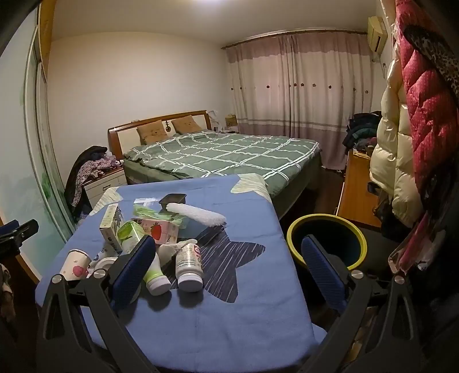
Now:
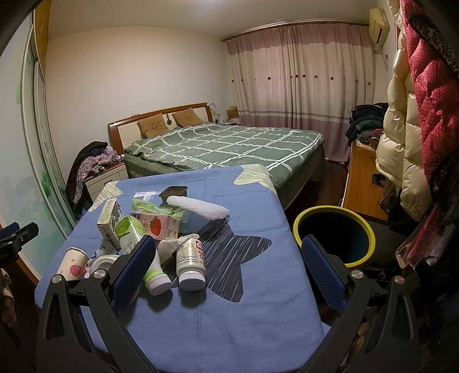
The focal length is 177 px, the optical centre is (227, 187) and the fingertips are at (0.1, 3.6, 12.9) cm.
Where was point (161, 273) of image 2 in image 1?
[161, 275]
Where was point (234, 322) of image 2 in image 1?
[229, 321]
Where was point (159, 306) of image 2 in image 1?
[158, 306]
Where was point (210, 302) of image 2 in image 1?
[207, 302]
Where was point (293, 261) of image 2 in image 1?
[286, 266]
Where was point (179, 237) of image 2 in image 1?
[178, 242]
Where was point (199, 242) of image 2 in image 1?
[197, 247]
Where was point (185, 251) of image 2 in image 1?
[184, 255]
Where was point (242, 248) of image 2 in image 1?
[237, 253]
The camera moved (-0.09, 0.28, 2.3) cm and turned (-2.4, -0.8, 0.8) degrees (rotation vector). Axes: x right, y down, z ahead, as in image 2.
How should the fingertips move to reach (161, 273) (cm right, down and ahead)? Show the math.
In image 1: (161, 275)
Lens distortion: too large to triangulate
Depth ≈ 24.0 cm
Right of the camera ≈ -10.4 cm
Down from the camera ≈ 13.5 cm
From the fingertips = (right, down, depth) − fingertips = (-10.4, 13.5, 24.0) − (0.1, 3.6, 12.9) = (-10.5, 9.9, 11.1) cm
Between the fingers? no
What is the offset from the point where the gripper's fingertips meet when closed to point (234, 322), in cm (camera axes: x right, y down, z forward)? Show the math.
In image 1: (229, 321)
Lens distortion: significant, but it mostly cancels in the depth
With the camera's turn undone = (229, 321) rotated by (2.4, 0.8, -0.8) degrees = (233, 310)
Shift in y = 310 − 322 = -12 px
Pixels from centre = 310 − 187 = 123 px
Depth = (focal length × move down − pixels from centre × move ahead) ÷ shift = (177 × 0.28 − 123 × 2.3) ÷ (-12) = (49.56 − 282.9) ÷ (-12) = -233.34 ÷ (-12) = 19.4 cm
Right of the camera ≈ 0.9 cm
Down from the camera ≈ 18.9 cm
From the fingertips = (right, down, depth) − fingertips = (0.9, 18.9, 19.4) − (0.1, 3.6, 12.9) = (0.8, 15.3, 6.5) cm
Between the fingers? no
